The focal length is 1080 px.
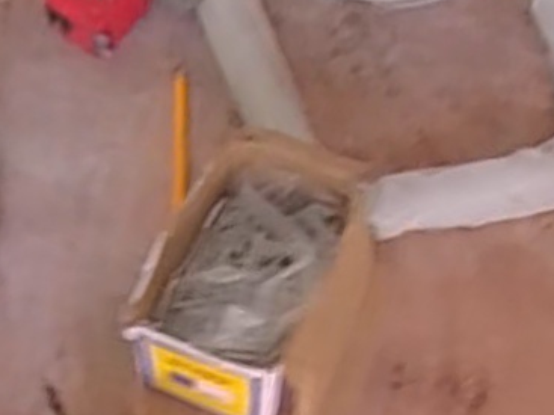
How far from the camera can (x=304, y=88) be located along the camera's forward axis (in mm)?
745

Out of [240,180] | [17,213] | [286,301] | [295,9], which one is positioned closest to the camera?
[286,301]

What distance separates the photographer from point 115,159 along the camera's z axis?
0.72m

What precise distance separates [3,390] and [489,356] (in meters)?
0.29

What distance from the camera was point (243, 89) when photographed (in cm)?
73.6

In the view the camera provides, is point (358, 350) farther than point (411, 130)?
No

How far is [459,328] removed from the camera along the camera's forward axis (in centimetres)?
65.5

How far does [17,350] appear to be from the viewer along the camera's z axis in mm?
650

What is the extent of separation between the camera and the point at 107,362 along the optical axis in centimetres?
64.3

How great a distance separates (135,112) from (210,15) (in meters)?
0.09

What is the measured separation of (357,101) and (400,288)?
5.86 inches

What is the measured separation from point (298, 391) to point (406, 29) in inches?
12.53

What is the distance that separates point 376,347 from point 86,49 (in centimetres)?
29.3

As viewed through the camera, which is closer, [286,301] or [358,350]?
[286,301]

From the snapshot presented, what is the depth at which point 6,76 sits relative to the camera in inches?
29.77

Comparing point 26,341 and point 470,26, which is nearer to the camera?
point 26,341

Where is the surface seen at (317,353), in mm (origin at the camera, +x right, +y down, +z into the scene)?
(22, 78, 569)

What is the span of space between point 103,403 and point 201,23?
282 mm

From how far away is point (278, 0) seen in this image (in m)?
0.78

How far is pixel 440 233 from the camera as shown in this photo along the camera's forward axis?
0.68 metres

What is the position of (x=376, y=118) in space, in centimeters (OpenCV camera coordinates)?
(6.8, -6.1, 74.2)

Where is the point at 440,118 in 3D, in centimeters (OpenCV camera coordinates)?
(11.2, -6.1, 74.0)

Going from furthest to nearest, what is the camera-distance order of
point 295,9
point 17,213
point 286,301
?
point 295,9 → point 17,213 → point 286,301
